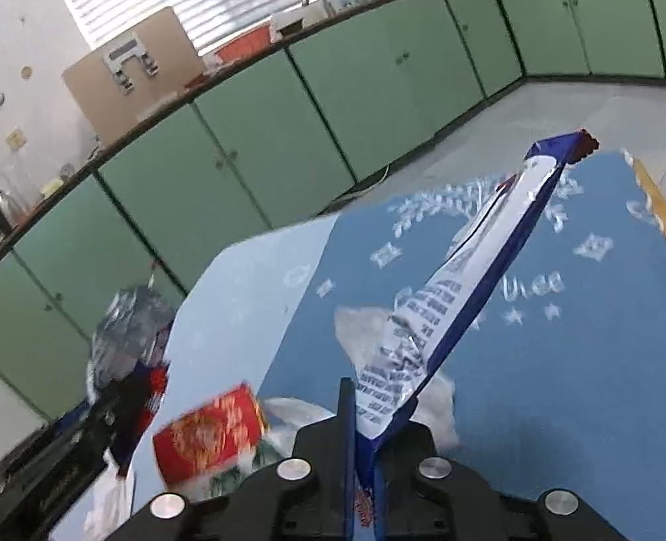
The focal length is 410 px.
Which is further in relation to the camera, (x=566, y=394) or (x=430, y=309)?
(x=566, y=394)

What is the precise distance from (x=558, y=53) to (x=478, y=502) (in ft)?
8.128

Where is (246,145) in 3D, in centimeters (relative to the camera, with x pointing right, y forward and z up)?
(-34.1, 152.4, 49.1)

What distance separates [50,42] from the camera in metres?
1.387

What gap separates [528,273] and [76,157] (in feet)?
6.585

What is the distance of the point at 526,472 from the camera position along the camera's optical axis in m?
0.169

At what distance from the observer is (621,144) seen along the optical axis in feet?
3.905

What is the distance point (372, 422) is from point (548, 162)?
78 millimetres

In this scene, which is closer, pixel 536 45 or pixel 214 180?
pixel 214 180

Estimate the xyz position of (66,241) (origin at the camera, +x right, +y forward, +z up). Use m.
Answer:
(-0.997, 1.287, 0.116)

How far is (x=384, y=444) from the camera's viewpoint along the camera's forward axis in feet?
0.289

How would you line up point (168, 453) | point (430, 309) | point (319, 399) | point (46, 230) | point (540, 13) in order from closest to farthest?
point (430, 309), point (168, 453), point (319, 399), point (46, 230), point (540, 13)

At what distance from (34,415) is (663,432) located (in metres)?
1.969

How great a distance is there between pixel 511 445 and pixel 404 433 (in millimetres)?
130

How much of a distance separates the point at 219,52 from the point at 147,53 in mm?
315

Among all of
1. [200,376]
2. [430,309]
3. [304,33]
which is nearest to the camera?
[430,309]

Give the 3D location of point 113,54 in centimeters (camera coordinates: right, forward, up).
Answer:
(-92.5, 134.3, 89.6)

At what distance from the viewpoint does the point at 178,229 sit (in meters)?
1.497

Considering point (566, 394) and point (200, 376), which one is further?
point (200, 376)

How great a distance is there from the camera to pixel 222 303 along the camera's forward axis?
0.468 meters

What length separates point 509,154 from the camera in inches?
59.43

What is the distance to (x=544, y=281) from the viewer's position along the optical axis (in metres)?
0.259

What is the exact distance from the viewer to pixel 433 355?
8.8cm
